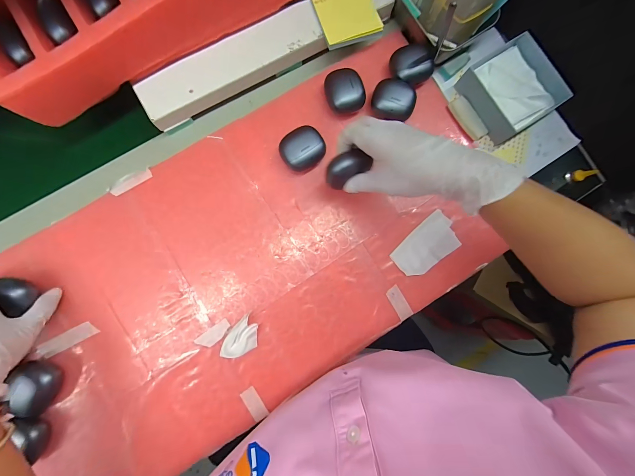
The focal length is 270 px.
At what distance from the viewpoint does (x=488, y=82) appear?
38.3 cm

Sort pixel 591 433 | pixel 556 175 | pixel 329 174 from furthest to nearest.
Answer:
pixel 556 175 > pixel 329 174 > pixel 591 433

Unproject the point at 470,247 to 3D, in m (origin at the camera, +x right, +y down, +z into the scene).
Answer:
(0.211, 0.013, 0.374)

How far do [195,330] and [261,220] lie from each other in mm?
163

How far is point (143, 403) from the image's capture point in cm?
33.6

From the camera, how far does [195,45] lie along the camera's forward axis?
328 mm

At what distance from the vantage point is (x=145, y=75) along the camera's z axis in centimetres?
33.9

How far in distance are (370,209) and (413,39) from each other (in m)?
0.250

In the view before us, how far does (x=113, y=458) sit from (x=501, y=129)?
2.148 ft

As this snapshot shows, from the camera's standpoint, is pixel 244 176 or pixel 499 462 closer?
pixel 499 462

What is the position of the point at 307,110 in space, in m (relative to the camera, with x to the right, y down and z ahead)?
(-0.014, -0.175, 0.374)

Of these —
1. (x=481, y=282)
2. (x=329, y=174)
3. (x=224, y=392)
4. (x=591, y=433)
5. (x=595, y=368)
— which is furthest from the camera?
(x=481, y=282)

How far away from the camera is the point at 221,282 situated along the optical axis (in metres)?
0.354

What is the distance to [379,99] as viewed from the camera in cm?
36.3

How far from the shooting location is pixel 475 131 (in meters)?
0.384

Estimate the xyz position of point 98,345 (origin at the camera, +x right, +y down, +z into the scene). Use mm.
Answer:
(-274, 135, 341)

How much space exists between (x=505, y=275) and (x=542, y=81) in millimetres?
392

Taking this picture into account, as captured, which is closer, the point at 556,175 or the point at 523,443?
the point at 523,443

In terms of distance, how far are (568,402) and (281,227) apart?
1.016 feet

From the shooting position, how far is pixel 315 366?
355 mm

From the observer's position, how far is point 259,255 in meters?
0.360

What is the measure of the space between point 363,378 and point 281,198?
0.236 meters

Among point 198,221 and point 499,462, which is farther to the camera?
point 198,221
